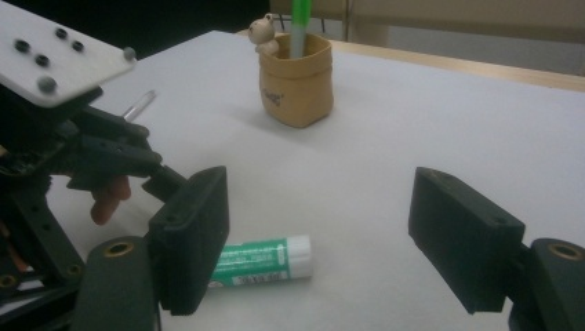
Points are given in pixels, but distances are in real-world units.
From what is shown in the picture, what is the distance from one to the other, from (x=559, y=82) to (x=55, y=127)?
51.9 centimetres

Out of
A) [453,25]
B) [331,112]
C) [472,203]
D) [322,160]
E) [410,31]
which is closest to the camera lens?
[472,203]

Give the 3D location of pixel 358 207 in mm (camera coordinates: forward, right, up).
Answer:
(237, 53, -32)

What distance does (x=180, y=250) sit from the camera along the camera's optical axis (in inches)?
2.60

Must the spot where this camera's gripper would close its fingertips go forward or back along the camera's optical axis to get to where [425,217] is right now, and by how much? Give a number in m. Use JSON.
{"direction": "back", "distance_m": 0.022}

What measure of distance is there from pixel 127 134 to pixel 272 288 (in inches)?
5.51

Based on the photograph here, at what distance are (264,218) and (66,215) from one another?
17.5 centimetres

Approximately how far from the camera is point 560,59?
1.467m

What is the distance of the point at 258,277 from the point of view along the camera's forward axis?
0.597 feet

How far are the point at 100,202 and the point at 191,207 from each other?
6.78 inches

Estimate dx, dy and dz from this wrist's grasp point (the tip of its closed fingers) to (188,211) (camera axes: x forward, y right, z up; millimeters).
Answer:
(-40, -34, -3)

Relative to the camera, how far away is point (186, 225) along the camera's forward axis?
6.7 centimetres

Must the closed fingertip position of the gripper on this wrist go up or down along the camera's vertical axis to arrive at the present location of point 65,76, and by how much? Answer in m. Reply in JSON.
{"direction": "up", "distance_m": 0.047}

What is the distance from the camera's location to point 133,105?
398 millimetres

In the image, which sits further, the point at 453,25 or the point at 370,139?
the point at 453,25

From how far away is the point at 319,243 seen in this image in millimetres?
214

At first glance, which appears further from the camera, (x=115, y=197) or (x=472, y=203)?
(x=115, y=197)

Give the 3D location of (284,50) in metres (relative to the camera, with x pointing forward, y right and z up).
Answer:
(0.330, -0.007, 0.128)

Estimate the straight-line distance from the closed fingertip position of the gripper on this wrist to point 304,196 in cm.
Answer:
13.9

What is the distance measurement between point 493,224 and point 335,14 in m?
1.777

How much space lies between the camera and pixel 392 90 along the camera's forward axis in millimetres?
371

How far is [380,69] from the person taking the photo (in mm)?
419

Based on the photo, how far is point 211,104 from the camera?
388 mm

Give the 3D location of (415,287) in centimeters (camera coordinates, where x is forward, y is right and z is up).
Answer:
(18.4, 7.7, -7.5)

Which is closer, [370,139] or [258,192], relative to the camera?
[258,192]

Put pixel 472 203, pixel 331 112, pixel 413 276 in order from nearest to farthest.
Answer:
pixel 472 203, pixel 413 276, pixel 331 112

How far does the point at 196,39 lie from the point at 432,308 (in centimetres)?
61.0
